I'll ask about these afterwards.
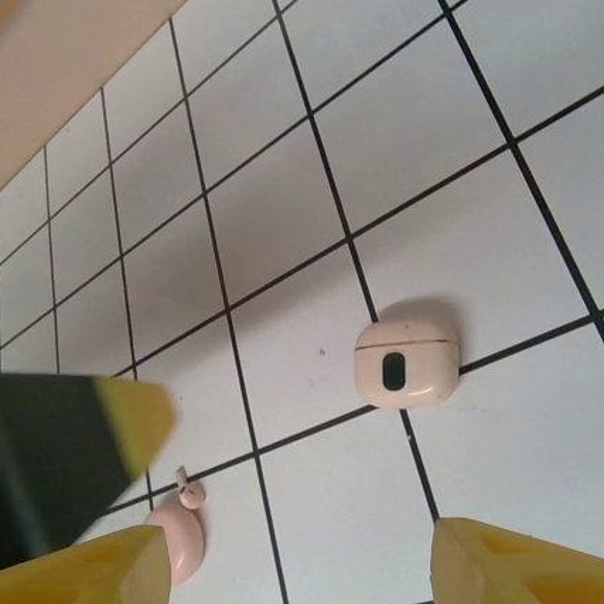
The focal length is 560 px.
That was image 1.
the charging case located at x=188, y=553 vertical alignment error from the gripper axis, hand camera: 7.7 inches down
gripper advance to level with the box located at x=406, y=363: 6.6 inches
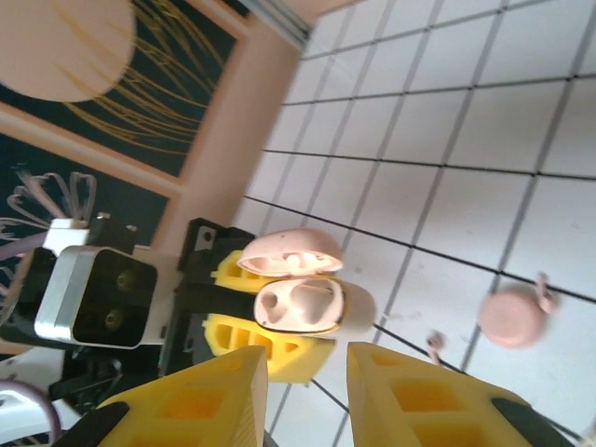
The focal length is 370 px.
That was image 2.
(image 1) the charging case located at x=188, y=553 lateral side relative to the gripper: left
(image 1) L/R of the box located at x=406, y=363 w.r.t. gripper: right
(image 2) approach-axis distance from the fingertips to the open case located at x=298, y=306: 1.7 inches
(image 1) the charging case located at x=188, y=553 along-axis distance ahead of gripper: 7.1 inches
